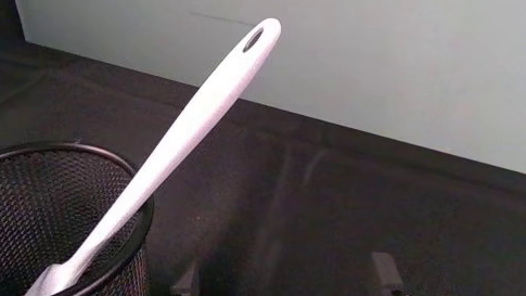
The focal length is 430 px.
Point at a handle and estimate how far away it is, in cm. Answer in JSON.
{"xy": [241, 64], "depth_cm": 14.0}
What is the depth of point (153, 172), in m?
0.15
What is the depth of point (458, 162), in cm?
35.9
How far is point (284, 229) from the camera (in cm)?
29.4
